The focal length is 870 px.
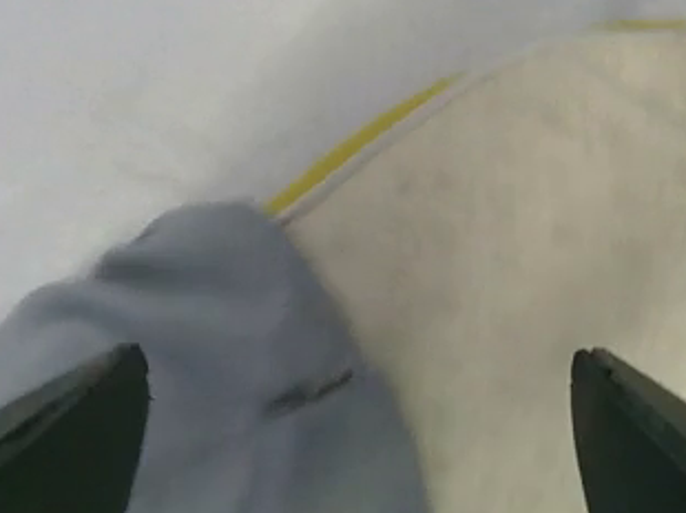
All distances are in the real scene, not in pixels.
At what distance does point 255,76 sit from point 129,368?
8.20 inches

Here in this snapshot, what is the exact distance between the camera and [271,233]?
319 millimetres

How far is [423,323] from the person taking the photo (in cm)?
31.2

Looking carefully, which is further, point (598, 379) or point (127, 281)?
point (127, 281)

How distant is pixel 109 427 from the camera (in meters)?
0.132

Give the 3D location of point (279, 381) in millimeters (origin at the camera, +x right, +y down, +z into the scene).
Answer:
(-22, 44, 309)

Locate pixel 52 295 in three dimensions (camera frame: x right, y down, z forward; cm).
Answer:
(-10.3, 1.4, 31.6)

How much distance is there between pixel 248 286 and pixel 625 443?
0.695 feet

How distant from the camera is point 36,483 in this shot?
0.105 m

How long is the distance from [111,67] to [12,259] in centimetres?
7.9

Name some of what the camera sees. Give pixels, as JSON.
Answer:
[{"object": "grey cloth", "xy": [240, 498]}, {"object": "pillow", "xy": [620, 211]}]

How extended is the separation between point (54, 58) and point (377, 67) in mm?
119

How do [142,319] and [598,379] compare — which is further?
[142,319]

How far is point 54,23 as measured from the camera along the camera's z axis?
325 mm

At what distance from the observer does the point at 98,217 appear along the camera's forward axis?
324 mm

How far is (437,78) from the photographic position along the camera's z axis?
33.8 cm

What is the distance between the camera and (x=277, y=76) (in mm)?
333
